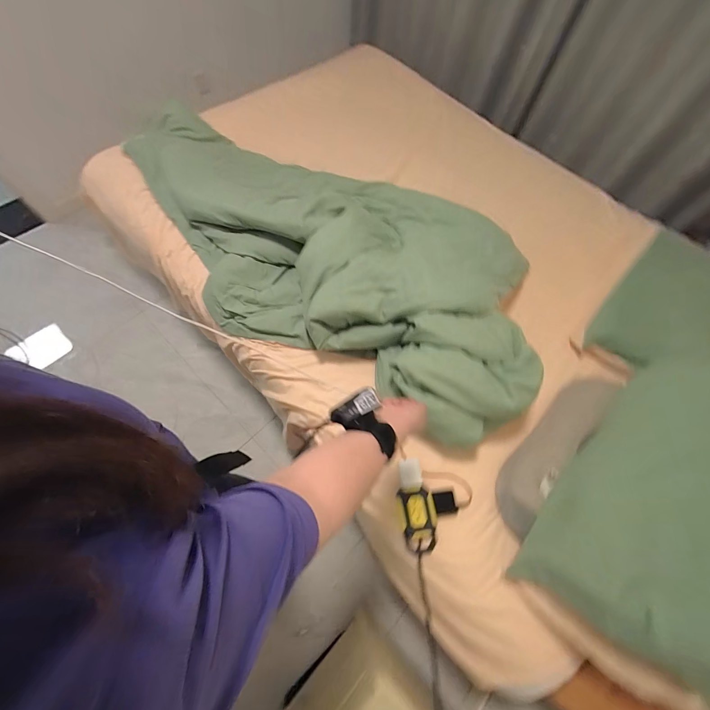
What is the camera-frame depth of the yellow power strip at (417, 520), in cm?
74.6
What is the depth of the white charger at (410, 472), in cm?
77.0
